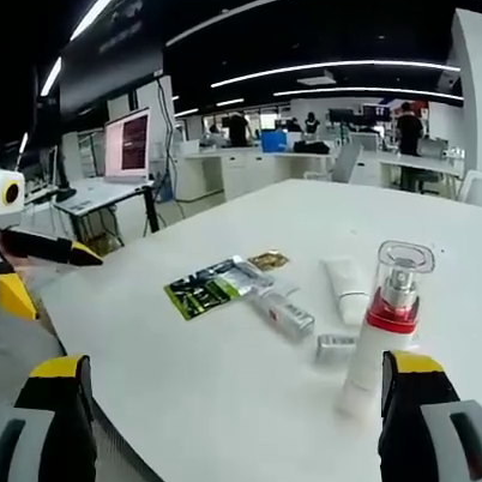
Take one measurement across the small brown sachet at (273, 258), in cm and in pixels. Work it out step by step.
Actual span ≈ 6.3 cm
Opposite edges: (255, 265), (284, 255)
Apparent span = √((284 − 255)² + (265 − 255)²) = 31 px
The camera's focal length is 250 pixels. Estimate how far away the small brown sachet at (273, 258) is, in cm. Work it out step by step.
Distance from the camera = focal length × actual span / apparent span = 250 × 6.3 / 31 = 50.8 cm
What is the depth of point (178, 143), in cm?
365.8
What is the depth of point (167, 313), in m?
0.370
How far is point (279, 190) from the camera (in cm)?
103.4
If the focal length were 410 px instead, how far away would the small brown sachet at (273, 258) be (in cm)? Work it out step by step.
Distance from the camera = focal length × actual span / apparent span = 410 × 6.3 / 31 = 83.3 cm
